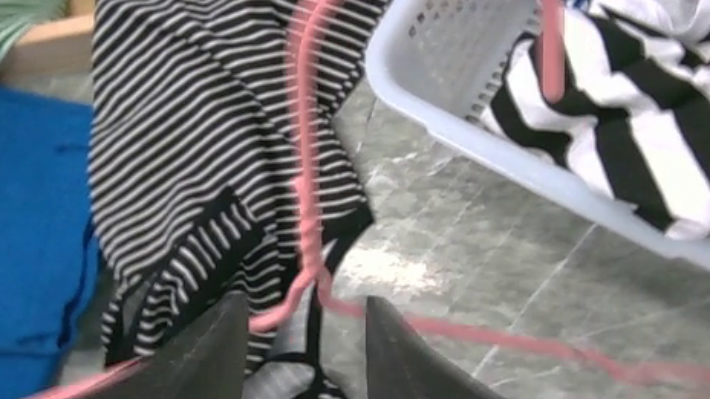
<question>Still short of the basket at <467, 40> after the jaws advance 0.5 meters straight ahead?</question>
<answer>no</answer>
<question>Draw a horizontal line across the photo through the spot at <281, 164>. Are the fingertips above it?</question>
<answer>no</answer>
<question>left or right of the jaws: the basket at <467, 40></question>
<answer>right</answer>
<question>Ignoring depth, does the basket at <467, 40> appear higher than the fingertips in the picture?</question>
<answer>yes</answer>
